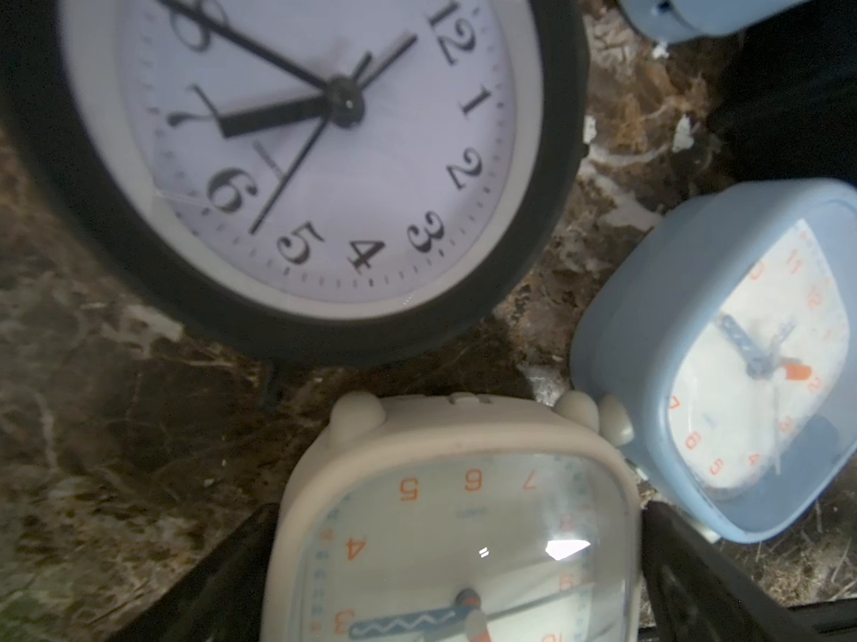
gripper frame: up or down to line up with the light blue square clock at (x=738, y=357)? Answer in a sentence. You'd move up.
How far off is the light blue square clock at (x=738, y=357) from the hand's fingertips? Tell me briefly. Close to 9.6 cm.
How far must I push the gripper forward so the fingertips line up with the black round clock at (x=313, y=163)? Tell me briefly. Around 0.6 cm forward.
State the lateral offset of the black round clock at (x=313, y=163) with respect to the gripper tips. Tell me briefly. Probably 2.6 cm left.
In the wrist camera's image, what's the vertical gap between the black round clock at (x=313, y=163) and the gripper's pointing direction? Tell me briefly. 8.2 cm up.
